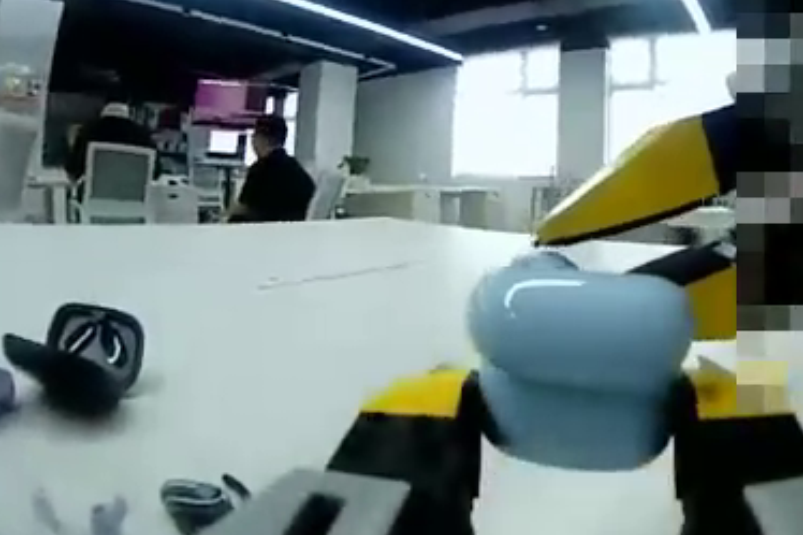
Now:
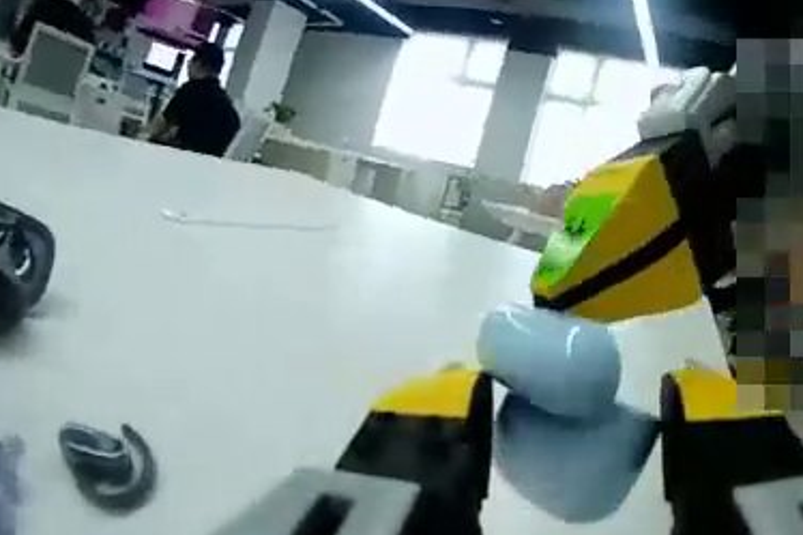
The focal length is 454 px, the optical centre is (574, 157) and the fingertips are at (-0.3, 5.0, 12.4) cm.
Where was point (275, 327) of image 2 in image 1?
[370, 364]
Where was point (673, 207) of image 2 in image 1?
[709, 173]
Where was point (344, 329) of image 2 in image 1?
[439, 353]
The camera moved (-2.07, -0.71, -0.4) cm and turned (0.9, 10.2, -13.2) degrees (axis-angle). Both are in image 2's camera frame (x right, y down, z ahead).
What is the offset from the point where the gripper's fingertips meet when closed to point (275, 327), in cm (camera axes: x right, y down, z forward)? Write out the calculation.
In image 1: (370, 364)
Lens distortion: too large to triangulate
Depth ~ 24.8 cm
Right of the camera ~ -20.6 cm
Down from the camera ~ 11.7 cm
From the fingertips = (right, down, depth) - fingertips = (-20.6, 11.7, 24.8) - (-0.3, 5.0, 12.4) = (-20.3, 6.7, 12.4) cm
Is that point where the fingertips would close? no
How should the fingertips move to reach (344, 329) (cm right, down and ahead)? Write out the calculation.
In image 1: (439, 353)
Lens distortion: too large to triangulate
Depth ~ 29.2 cm
Right of the camera ~ -17.3 cm
Down from the camera ~ 12.9 cm
From the fingertips = (right, down, depth) - fingertips = (-17.3, 12.9, 29.2) - (-0.3, 5.0, 12.4) = (-17.0, 7.9, 16.8) cm
Is that point where the fingertips would close? no
